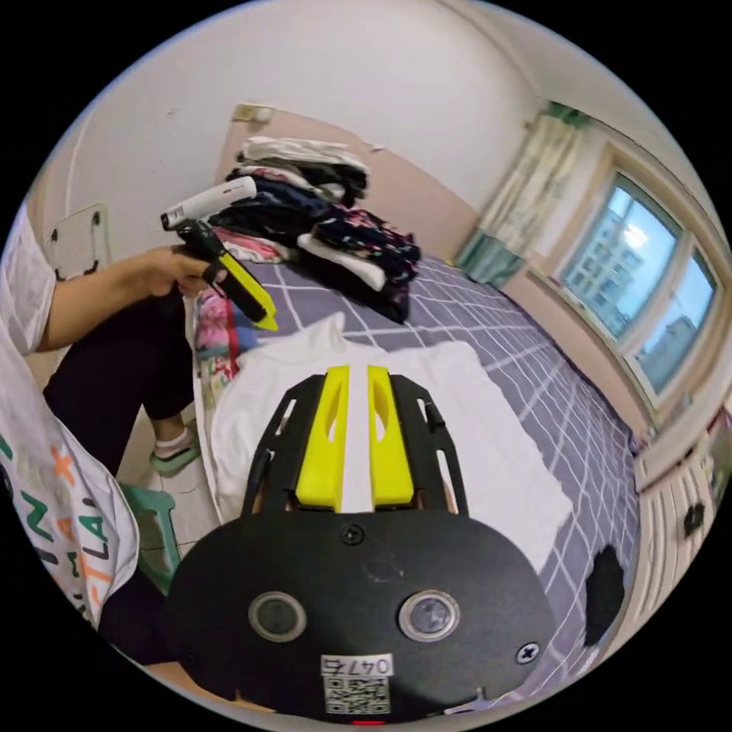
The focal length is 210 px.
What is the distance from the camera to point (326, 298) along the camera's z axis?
828mm

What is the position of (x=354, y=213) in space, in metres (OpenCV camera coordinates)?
(-0.066, -0.700, 0.793)

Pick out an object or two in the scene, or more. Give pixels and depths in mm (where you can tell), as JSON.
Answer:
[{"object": "green stool", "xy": [168, 528]}, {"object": "black garment", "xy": [606, 587]}, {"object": "shirt", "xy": [472, 427], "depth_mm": 672}]

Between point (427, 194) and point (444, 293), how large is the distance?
1.367 m

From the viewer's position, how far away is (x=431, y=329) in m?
1.002

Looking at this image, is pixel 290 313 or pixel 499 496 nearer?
pixel 499 496

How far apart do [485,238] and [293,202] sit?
2.611 metres

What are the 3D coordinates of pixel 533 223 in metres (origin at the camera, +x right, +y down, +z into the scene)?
(2.095, -1.890, 1.845)

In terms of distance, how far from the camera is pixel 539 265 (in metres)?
2.075

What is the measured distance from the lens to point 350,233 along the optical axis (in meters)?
0.725

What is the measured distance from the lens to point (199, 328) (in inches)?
20.86

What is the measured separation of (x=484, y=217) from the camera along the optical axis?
2.139 meters

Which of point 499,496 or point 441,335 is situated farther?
point 441,335

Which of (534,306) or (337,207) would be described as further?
(534,306)

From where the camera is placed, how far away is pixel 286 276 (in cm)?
82.1

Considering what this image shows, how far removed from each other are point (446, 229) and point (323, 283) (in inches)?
91.01

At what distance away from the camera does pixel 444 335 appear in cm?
101.1

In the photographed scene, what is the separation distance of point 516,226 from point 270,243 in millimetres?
2817
